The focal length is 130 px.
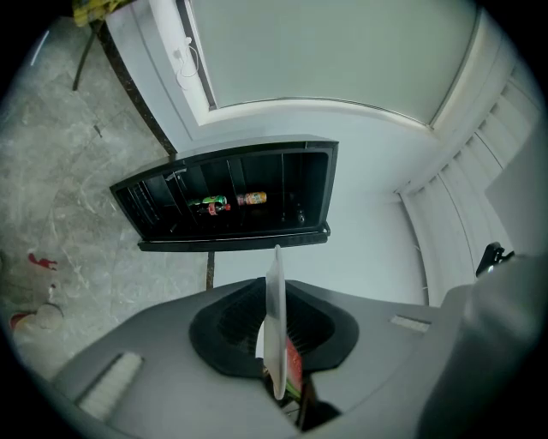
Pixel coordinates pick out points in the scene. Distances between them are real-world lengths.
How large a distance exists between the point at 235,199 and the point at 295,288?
1.885 ft

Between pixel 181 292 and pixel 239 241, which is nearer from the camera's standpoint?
pixel 239 241

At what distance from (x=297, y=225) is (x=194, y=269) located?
116.2 cm

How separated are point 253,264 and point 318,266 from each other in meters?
0.683

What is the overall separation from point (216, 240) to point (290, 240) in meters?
0.336

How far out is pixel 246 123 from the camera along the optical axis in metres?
0.707

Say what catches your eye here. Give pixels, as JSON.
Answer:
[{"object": "plate", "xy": [276, 326]}, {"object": "wedge", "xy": [294, 364]}]

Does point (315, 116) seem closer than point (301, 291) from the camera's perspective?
No

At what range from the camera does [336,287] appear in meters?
1.150

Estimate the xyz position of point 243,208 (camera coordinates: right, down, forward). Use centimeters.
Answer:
(-16.9, -4.1, 68.7)

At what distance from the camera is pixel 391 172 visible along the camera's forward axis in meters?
1.139

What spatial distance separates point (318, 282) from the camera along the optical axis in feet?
3.898

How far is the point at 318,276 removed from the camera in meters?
1.214

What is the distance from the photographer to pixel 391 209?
1.448 meters

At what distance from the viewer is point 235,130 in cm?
74.2

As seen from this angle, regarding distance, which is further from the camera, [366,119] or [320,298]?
[366,119]

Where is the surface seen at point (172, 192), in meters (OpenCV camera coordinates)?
(-0.570, -0.133, 0.606)

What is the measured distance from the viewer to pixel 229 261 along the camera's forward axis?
4.419 feet
